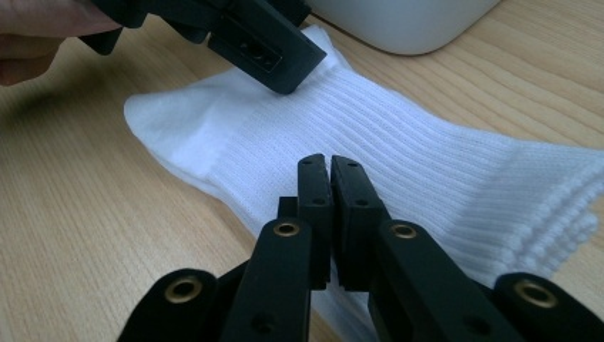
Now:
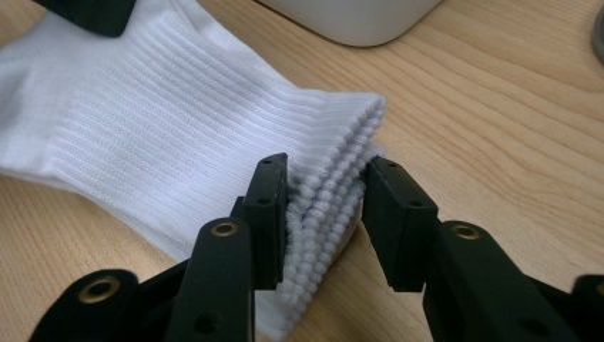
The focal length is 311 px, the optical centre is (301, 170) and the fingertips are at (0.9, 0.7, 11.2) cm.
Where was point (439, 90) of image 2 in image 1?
[485, 102]
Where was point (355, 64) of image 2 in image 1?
[398, 72]
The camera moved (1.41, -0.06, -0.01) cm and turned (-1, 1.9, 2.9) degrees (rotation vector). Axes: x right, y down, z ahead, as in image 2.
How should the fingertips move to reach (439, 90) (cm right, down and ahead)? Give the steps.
In image 1: (485, 102)
Lens distortion: small
Corrected for the turn = (485, 102) rotated by (1, -1.9, -2.9) degrees = (468, 89)
Parallax in x = 468 - 439 = 29 px
Pixels from centre = 468 - 301 = 167 px
Depth = (focal length * move right - pixels from centre * move ahead) / parallax = (311 * 1.41 - 167 * (-0.01)) / 29 = (438.51 - (-1.67)) / 29 = 440.18 / 29 = 15.2 cm
Right of the camera = (x - centre x) * depth / focal length = (439 - 301) * 15.2 / 311 = 6.7 cm
Down from the camera = (y - centre y) * depth / focal length = (90 - 170) * 15.2 / 311 = -3.9 cm
Offset = (right, down, depth) - fingertips = (6.7, -3.9, 15.2) - (0.9, 0.7, 11.2) = (5.8, -4.6, 4.0) cm
Is that point where the fingertips would close? no
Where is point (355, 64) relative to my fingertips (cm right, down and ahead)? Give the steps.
In image 1: (398, 72)
Lens distortion: small
Corrected for the turn = (398, 72) rotated by (1, -1.9, -2.9) degrees = (382, 62)
Parallax in x = 382 - 355 = 27 px
Pixels from centre = 382 - 301 = 81 px
Depth = (focal length * move right - pixels from centre * move ahead) / parallax = (311 * 1.41 - 81 * (-0.01)) / 27 = (438.51 - (-0.81)) / 27 = 439.32 / 27 = 16.3 cm
Right of the camera = (x - centre x) * depth / focal length = (355 - 301) * 16.3 / 311 = 2.8 cm
Down from the camera = (y - centre y) * depth / focal length = (64 - 170) * 16.3 / 311 = -5.6 cm
Offset = (right, down, depth) - fingertips = (2.8, -5.6, 16.3) - (0.9, 0.7, 11.2) = (1.9, -6.3, 5.1) cm
Is that point where the fingertips would close? no
